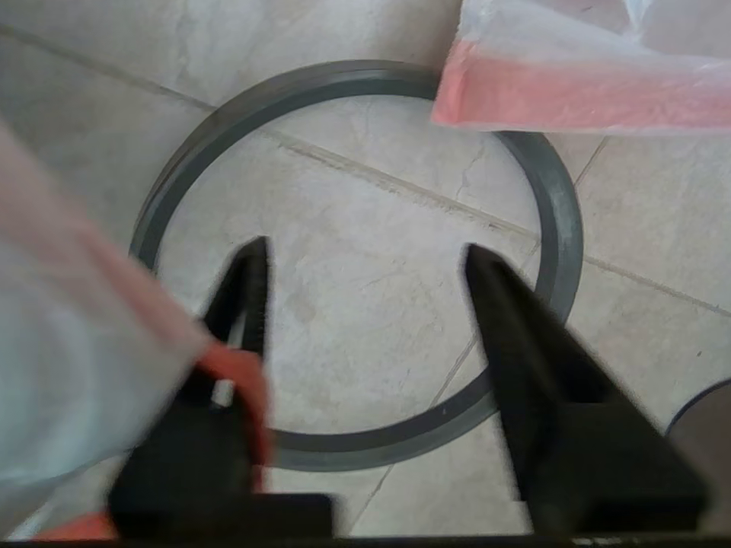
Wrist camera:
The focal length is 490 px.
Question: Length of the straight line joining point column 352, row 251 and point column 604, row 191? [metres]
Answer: ~0.154 metres

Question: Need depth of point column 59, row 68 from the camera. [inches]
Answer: Roughly 8.3 inches.

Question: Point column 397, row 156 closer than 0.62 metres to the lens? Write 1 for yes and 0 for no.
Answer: 1

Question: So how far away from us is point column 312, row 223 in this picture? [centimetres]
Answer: It's about 28.0 centimetres away.

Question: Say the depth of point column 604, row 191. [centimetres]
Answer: About 30.1 centimetres from the camera.

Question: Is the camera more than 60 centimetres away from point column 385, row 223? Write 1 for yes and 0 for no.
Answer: 0

